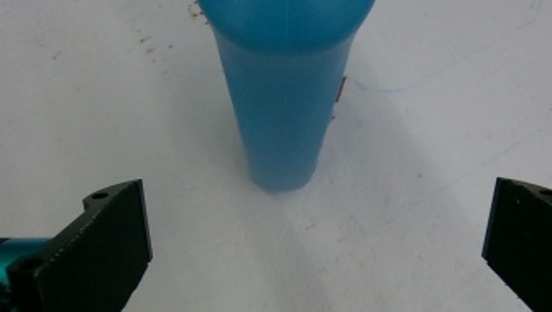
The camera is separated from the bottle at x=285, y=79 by ten centimetres.
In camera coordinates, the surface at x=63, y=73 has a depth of twenty-six centimetres.
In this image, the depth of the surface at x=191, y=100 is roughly twenty-five centimetres.
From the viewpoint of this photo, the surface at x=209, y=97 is twenty-five centimetres away.
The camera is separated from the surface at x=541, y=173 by twenty-four centimetres.
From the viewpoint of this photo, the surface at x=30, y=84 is twenty-five centimetres away.
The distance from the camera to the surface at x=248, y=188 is twenty-three centimetres.
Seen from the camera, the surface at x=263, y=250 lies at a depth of twenty-two centimetres.
